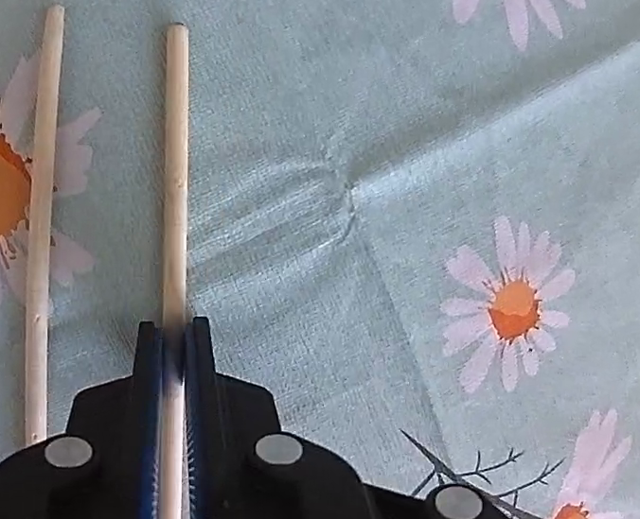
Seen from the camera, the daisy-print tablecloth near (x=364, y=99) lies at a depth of 134mm.
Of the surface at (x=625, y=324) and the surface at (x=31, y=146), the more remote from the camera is the surface at (x=625, y=324).
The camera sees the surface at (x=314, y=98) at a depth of 132mm.
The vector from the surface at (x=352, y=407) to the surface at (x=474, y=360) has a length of 33mm.
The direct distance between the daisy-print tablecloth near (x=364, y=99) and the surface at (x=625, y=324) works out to 99mm.
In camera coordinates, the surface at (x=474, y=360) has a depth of 143mm.
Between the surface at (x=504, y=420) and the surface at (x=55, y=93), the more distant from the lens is the surface at (x=504, y=420).
